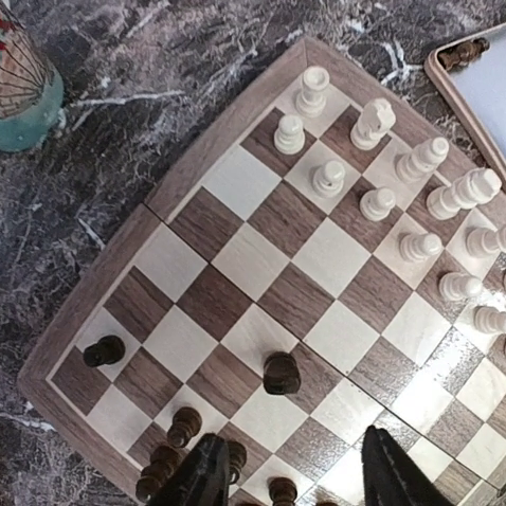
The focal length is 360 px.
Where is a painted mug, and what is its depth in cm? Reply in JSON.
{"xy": [11, 87], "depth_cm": 15.4}
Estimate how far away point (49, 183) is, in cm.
21.1
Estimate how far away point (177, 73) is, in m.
0.22
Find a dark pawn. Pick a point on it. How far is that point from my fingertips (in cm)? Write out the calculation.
Where the fingertips would meet: pixel (296, 448), depth: about 9.2 cm
Dark pawn: pixel (281, 375), depth: about 14.8 cm
Ahead = object depth - fingertip depth = 14.8 - 9.2 = 5.6 cm
Right of the fingertips: about -0.5 cm
Down from the fingertips: about -0.4 cm
Total distance = sqrt(ahead^2 + right^2 + down^2) = sqrt(5.6^2 + (-0.5)^2 + (-0.4)^2) = 5.6 cm
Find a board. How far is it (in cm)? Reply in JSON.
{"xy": [236, 267], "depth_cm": 18.4}
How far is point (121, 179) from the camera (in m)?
0.21
